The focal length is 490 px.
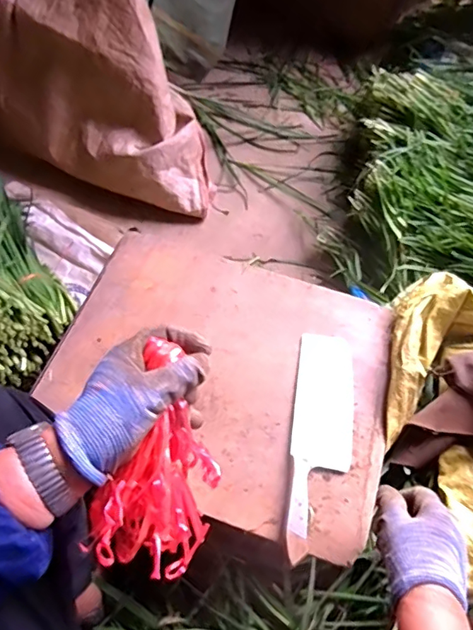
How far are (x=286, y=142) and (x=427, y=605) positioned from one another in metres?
1.067

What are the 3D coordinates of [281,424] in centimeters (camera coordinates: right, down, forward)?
(5.7, 13.9, 62.6)

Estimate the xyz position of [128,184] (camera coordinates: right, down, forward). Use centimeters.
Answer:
(-22.5, -27.3, 103.6)

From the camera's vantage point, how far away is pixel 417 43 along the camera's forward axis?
1301mm

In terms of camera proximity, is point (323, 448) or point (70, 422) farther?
point (323, 448)

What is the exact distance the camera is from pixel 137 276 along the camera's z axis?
2.427 feet

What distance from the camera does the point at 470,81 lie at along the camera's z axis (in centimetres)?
113.5

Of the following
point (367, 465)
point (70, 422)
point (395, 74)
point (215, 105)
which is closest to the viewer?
point (70, 422)

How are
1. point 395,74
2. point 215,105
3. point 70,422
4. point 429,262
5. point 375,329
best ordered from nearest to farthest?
point 70,422 < point 375,329 < point 429,262 < point 395,74 < point 215,105

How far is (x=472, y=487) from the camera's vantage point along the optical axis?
0.593 meters

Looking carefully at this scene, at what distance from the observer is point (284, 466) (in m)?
0.598

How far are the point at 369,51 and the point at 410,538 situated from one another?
4.424 ft

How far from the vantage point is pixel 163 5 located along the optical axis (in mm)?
1048

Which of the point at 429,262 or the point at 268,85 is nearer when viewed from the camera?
the point at 429,262

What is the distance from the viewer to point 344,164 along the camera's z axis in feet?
3.928

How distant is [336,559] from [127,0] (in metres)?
1.005

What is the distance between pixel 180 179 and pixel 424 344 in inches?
24.57

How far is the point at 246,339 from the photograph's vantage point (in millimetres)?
686

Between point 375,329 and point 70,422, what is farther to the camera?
point 375,329

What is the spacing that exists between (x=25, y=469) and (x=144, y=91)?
33.31 inches

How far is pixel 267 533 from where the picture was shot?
56.7 cm

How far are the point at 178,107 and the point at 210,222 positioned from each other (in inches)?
9.71

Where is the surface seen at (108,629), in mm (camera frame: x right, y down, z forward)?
(-176, 433, 680)
